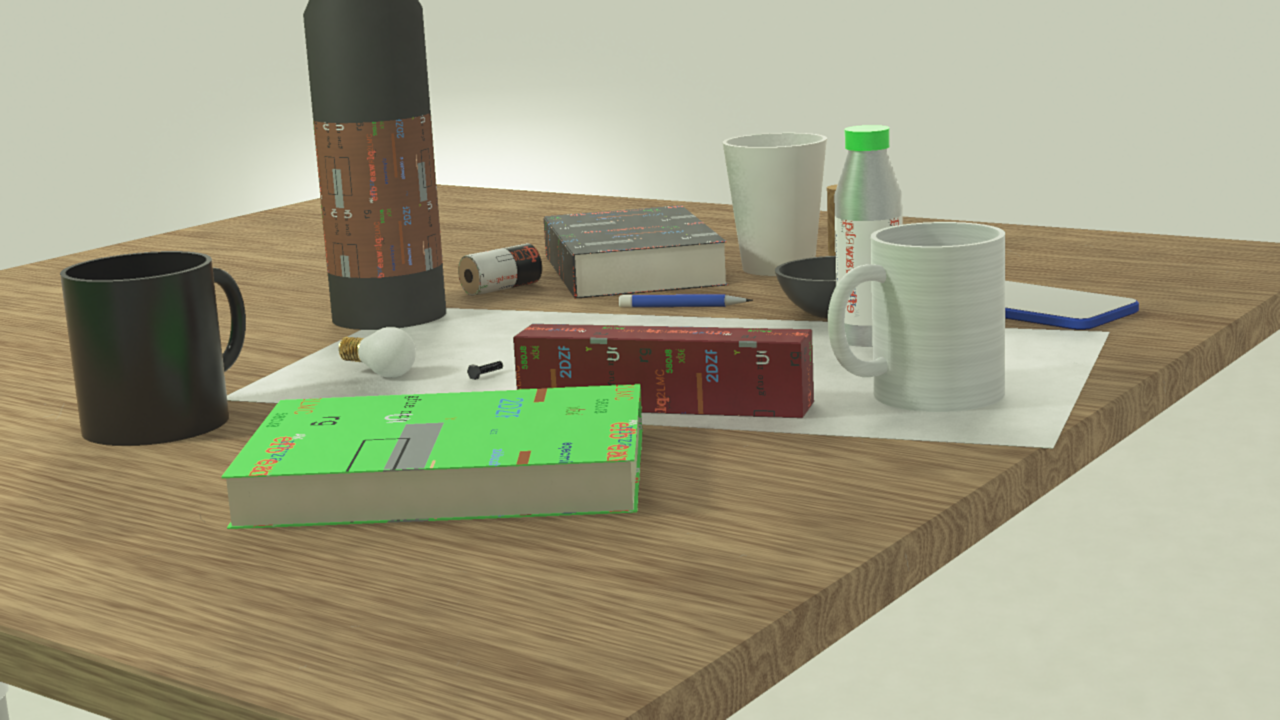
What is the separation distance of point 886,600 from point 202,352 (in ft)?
1.54

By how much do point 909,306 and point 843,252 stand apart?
16.8 centimetres

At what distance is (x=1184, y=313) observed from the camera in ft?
4.25

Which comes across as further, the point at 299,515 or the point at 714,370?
the point at 714,370

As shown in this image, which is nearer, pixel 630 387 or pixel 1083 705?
pixel 630 387

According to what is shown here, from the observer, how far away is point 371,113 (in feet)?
4.37

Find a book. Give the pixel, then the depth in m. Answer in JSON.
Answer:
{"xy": [634, 251], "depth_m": 1.444}

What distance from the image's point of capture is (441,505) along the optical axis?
0.95 meters

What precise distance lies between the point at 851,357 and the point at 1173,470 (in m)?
2.91

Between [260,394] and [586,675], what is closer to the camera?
[586,675]

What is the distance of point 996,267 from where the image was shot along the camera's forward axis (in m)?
1.08

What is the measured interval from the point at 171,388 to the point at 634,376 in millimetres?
279

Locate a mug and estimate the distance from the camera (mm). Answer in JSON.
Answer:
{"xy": [150, 346], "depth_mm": 1094}

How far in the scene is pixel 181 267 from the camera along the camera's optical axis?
3.821 ft

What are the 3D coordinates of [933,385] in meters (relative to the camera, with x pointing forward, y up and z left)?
(1.087, -0.015, -0.174)

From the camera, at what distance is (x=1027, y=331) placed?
1.27m

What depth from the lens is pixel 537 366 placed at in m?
1.13

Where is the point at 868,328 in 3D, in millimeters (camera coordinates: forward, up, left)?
(1245, 21, -155)

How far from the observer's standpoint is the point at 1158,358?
1.18 m
